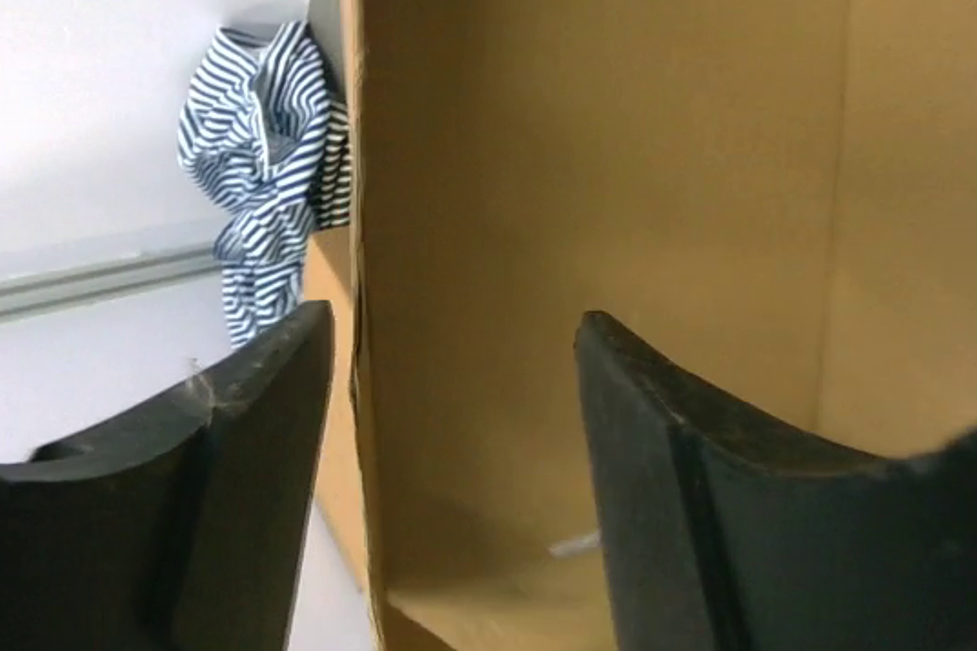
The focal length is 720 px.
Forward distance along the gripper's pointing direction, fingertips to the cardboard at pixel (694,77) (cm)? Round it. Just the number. 10
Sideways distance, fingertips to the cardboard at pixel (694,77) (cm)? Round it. 8 to the right
